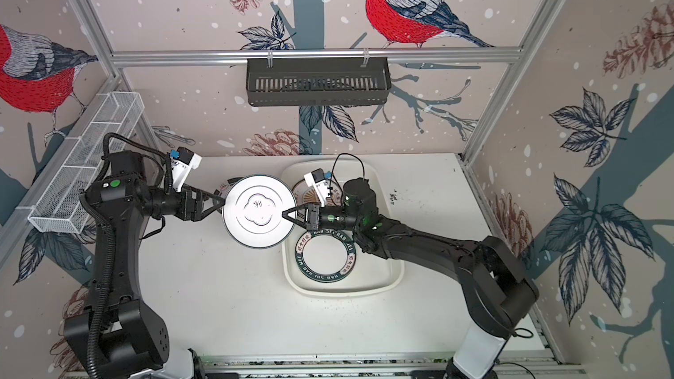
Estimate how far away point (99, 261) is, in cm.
45.9
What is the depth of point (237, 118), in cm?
113.2
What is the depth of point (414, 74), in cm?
102.7
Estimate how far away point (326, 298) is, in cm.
89.1
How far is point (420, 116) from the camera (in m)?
1.147
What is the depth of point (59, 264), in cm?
77.7
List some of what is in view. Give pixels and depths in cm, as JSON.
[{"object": "horizontal aluminium frame bar", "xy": [121, 57], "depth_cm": 94.1}, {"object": "black hanging wire basket", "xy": [269, 84], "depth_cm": 95.5}]
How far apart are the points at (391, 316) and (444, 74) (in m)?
0.751
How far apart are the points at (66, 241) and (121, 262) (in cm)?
46.9
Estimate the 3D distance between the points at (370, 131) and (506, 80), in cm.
44.4
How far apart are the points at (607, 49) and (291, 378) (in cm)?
100.8
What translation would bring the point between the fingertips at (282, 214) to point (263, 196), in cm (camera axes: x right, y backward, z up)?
-4.6, 0.2, 4.4
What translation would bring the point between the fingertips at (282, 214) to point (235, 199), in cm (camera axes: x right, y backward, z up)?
-11.2, 1.9, 3.7
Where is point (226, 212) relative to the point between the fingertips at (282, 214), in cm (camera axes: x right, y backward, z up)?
-13.1, 3.5, 0.8
